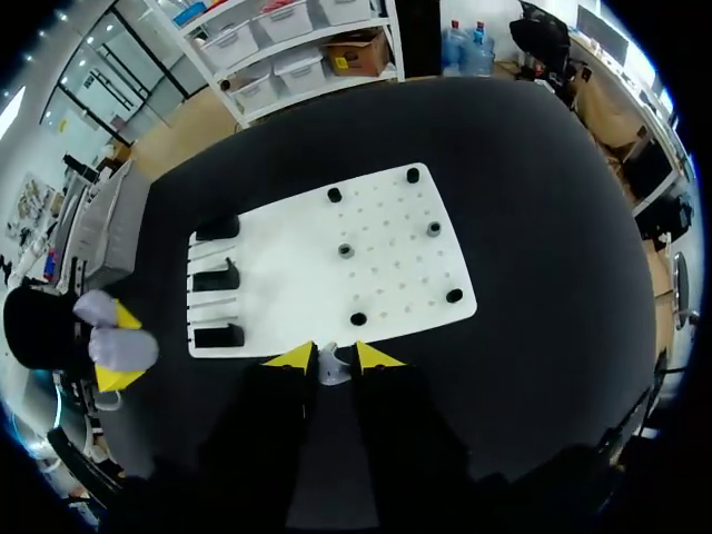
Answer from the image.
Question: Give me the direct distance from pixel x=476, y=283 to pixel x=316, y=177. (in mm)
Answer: Straight line: 196mm.

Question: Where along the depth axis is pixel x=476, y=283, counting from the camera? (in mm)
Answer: Its depth is about 180mm.

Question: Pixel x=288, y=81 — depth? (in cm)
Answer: Close to 113.2cm.

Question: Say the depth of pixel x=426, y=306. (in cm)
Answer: That's 18.2cm.

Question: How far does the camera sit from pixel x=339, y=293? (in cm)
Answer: 20.1cm.

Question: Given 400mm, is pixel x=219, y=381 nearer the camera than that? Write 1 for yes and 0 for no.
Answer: 1

